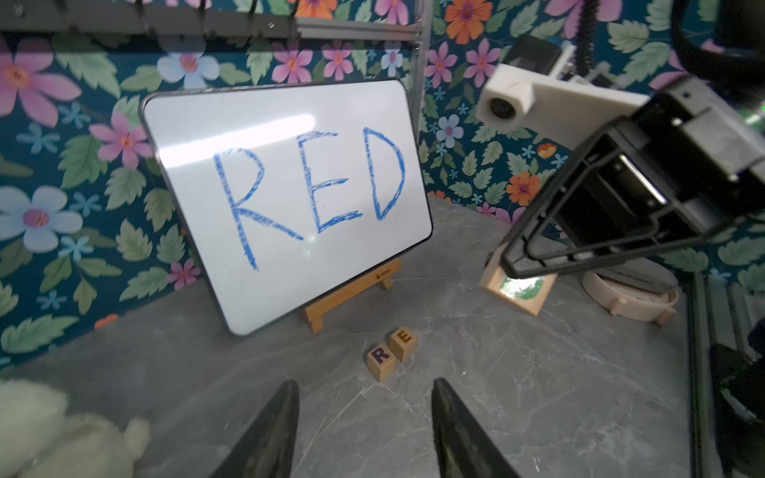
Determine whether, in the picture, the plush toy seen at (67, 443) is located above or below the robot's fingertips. below
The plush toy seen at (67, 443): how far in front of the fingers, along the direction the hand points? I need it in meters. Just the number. 0.071
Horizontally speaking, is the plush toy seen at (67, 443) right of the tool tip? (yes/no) no
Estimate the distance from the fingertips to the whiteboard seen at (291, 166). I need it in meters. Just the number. 0.354
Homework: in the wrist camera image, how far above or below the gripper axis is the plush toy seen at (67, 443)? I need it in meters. down 0.167
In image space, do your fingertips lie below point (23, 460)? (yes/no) no
